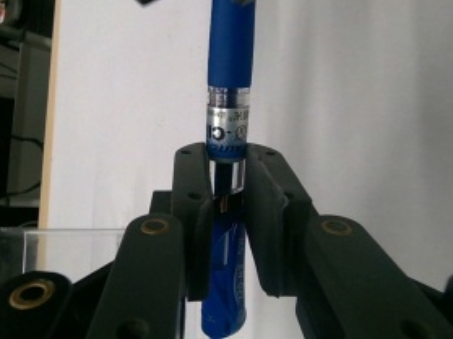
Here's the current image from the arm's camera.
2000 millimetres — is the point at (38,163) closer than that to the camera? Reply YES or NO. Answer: YES.
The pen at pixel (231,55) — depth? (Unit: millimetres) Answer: The pen at pixel (231,55) sits about 80 millimetres away.
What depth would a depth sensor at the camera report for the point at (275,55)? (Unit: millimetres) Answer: It's about 178 millimetres away.
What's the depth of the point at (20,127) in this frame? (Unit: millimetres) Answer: Somewhere near 1438 millimetres.
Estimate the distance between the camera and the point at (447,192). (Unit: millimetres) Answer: Roughly 122 millimetres.
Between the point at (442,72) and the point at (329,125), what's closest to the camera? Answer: The point at (442,72), I think.
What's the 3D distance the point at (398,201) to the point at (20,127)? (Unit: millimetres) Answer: Around 1624 millimetres.
